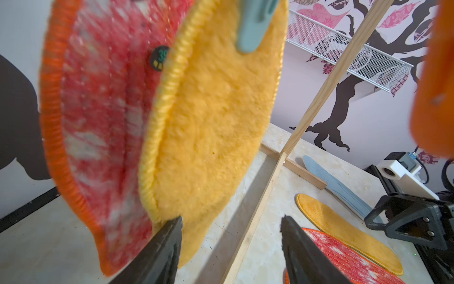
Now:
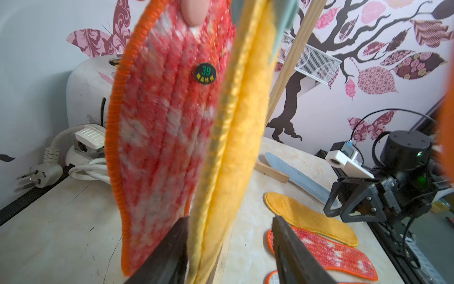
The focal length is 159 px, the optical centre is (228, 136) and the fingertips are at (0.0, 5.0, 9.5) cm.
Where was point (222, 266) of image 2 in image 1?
[248, 241]
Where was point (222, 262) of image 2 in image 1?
[249, 238]
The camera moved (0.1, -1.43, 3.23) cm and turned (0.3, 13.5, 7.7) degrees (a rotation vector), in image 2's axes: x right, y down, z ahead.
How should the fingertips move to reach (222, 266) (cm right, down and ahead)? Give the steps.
Match in image 1: (248, 241)
Lens distortion: small
With the camera's turn undone = (248, 241) rotated by (-0.3, -13.5, -7.7) degrees = (224, 240)
Parallax in y = 240 - 266 = -26 px
Pixels from centre = 240 - 136 = 104 px
Depth = (focal length * move down - pixels from centre * move ahead) / parallax = (159 * (-1.43) - 104 * 3.23) / (-26) = (-227.37 - 335.92) / (-26) = -563.29 / (-26) = 21.7 cm
Right of the camera: about -0.9 cm
Down from the camera: about 16.7 cm
From the fingertips = (right, down, depth) - fingertips = (-0.9, 16.7, 21.7) - (0.0, 5.0, 9.5) = (-0.9, 11.7, 12.2) cm
Between the fingers? no
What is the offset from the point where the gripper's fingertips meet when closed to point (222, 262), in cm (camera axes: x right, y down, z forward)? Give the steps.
Match in image 1: (249, 238)
Lens distortion: small
With the camera's turn undone = (249, 238) rotated by (-0.3, -13.5, -7.7) degrees = (225, 237)
Parallax in y = 237 - 262 = -25 px
Pixels from centre = 237 - 136 = 101 px
Depth = (focal length * move down - pixels from centre * move ahead) / parallax = (159 * (-1.43) - 101 * 3.23) / (-25) = (-227.37 - 326.23) / (-25) = -553.6 / (-25) = 22.1 cm
Right of the camera: about -0.8 cm
Down from the camera: about 16.5 cm
From the fingertips = (right, down, depth) - fingertips = (-0.8, 16.5, 22.1) - (0.0, 5.0, 9.5) = (-0.8, 11.5, 12.6) cm
Between the fingers? no
